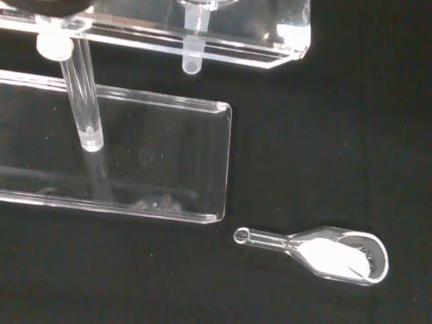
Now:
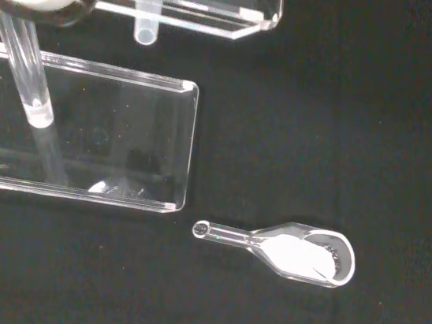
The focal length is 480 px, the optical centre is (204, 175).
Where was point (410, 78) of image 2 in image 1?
[431, 86]
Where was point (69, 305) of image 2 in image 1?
[126, 308]
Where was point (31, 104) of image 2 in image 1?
[84, 131]
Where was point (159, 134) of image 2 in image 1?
[197, 151]
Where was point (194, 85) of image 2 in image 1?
[227, 106]
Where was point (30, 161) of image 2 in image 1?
[85, 181]
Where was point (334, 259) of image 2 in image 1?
[368, 259]
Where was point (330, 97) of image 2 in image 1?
[355, 108]
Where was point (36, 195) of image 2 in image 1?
[90, 211]
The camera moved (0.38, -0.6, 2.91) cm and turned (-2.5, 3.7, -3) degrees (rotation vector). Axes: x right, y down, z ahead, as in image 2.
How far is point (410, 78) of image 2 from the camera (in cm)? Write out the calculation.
Match in image 1: (431, 86)
Lens distortion: small
Corrected for the turn = (431, 86) rotated by (2.5, -3.7, 3) degrees = (401, 78)
Shift in x = 401 − 410 = -9 px, too small to triangulate
Depth ≈ 38.8 cm
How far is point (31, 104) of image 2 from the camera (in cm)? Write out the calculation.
Match in image 1: (84, 131)
Lens distortion: small
Corrected for the turn = (84, 131) rotated by (2.5, -3.7, 3) degrees = (53, 102)
Shift in x = 53 − 31 = 22 px
Pixels from centre = 53 − 204 = -151 px
Depth = (focal length × move right − pixels from centre × move ahead) / shift = (480 × 0.38 − (-151) × 2.91) / 22 = (182.4 − (-439.41)) / 22 = 621.81 / 22 = 28.3 cm
